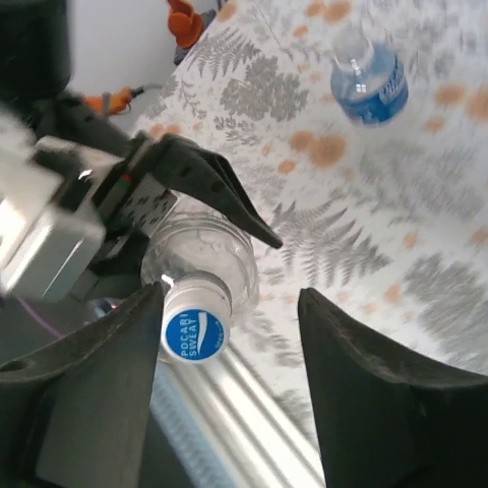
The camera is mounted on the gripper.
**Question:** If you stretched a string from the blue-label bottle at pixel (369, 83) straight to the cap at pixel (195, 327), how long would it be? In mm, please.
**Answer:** Close to 287 mm.

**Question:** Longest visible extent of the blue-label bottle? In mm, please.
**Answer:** It comes to about 91 mm.

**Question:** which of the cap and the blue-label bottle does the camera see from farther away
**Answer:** That's the blue-label bottle.

